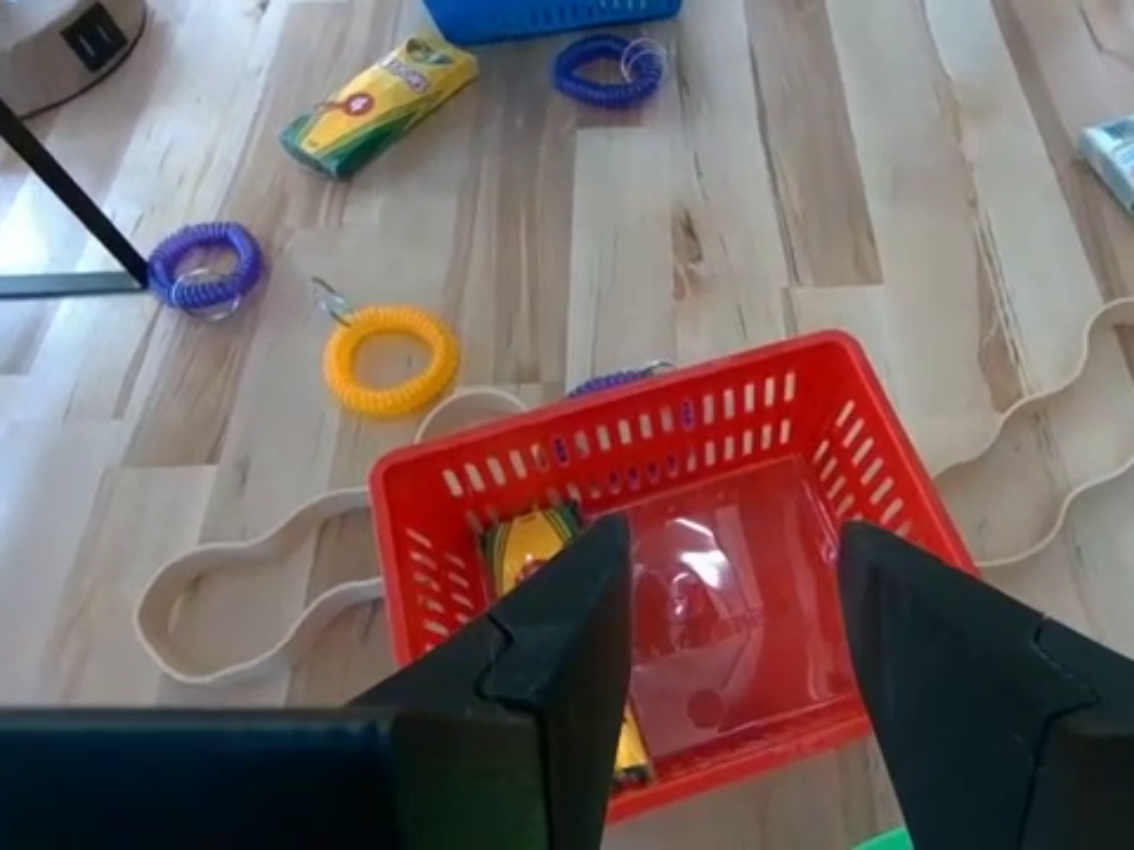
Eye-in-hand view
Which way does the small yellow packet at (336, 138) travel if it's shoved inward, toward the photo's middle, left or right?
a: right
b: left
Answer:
a
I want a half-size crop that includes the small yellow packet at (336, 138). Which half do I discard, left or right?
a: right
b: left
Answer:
a
